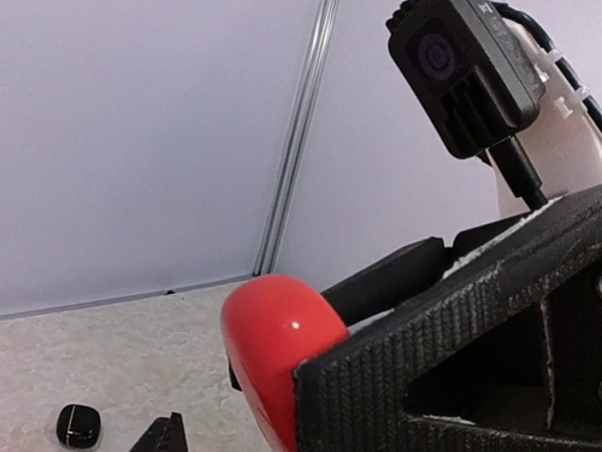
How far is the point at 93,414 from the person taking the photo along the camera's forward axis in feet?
1.222

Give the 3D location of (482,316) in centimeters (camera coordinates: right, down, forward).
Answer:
(2.9, 1.4, 6.3)

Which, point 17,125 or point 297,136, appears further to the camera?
point 297,136

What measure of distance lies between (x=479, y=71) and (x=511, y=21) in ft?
0.089

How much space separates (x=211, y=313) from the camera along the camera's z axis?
69.7 centimetres

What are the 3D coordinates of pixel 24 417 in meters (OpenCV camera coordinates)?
(-0.287, 0.204, 0.349)

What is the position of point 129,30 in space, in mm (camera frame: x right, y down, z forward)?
(-244, -284, 536)

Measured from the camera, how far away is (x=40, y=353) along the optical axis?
45.4cm

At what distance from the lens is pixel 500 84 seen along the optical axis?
0.104m

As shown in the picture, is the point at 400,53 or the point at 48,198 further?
the point at 48,198

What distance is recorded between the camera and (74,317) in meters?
0.557

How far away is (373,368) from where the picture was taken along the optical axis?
61 millimetres

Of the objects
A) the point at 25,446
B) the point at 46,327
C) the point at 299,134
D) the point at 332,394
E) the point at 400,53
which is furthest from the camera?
the point at 299,134

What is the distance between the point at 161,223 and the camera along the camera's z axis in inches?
27.87

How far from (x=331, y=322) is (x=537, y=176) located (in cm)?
8.8

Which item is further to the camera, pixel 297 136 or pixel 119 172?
pixel 297 136

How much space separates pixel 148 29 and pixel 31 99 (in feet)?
0.666

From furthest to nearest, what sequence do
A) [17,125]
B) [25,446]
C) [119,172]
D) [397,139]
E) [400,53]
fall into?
[397,139] > [119,172] > [17,125] > [25,446] > [400,53]

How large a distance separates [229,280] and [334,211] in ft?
0.852

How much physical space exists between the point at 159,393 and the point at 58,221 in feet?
0.965

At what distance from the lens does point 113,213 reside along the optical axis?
0.628 m

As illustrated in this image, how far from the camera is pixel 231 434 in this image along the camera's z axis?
43.8 cm

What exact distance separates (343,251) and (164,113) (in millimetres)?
431
